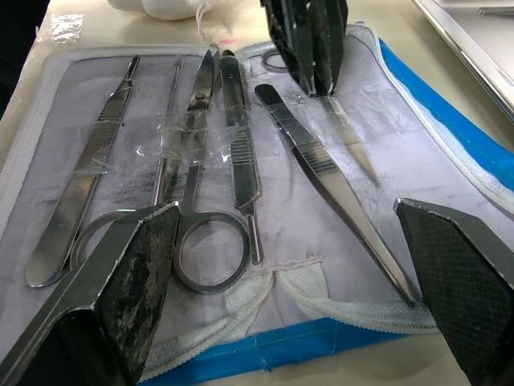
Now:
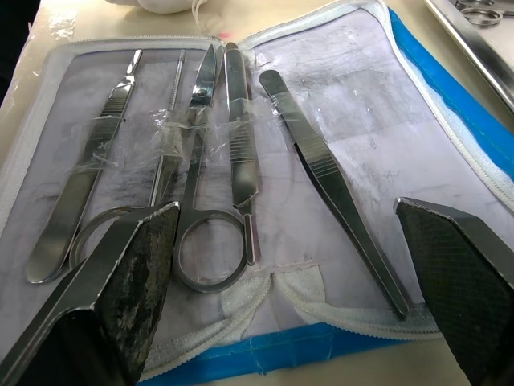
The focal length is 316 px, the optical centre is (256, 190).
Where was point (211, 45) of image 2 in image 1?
[208, 51]
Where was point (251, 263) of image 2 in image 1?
[256, 262]
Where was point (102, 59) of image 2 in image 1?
[99, 65]
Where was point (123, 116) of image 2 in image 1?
[121, 120]
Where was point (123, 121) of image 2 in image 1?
[121, 125]
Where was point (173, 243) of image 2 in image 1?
[174, 243]
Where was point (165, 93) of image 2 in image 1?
[163, 99]
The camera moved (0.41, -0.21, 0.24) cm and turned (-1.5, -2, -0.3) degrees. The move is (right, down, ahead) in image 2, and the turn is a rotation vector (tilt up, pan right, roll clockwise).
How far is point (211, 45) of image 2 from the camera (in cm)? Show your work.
In image 1: (208, 51)
Lens distortion: small
Without the rotation = (208, 51) rotated by (1.5, 2, 0.3) degrees = (219, 41)
Shift in x = 219 − 211 = 8 px, too small to triangulate
Estimated depth ≈ 16.8 cm
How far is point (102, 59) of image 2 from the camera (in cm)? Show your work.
In image 1: (99, 65)
Lens distortion: small
Without the rotation = (99, 65) rotated by (1.5, 2, 0.3) degrees = (112, 57)
Shift in x = 112 − 102 = 10 px
Pixels from centre = 112 − 256 = -144 px
Depth = (focal length × move right − pixels from centre × move ahead) ÷ shift = (316 × 0.41 − (-144) × 0.24) ÷ 10 = (129.56 − (-34.56)) ÷ 10 = 164.12 ÷ 10 = 16.4 cm
